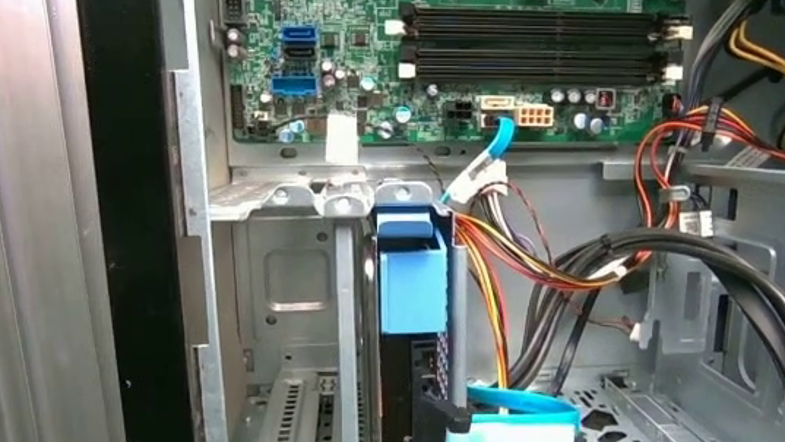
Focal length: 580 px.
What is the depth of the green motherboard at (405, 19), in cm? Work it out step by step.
Physical size ≈ 22.8 cm
Edge pixels: (224, 19), (667, 19)
Size in the image = 667 - 224 = 443 px
Distance from the camera = focal length * physical size / size in the image = 580 * 22.8 / 443 = 29.9 cm
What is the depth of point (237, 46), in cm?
28.5
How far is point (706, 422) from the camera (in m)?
0.307
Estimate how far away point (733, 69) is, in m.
0.331
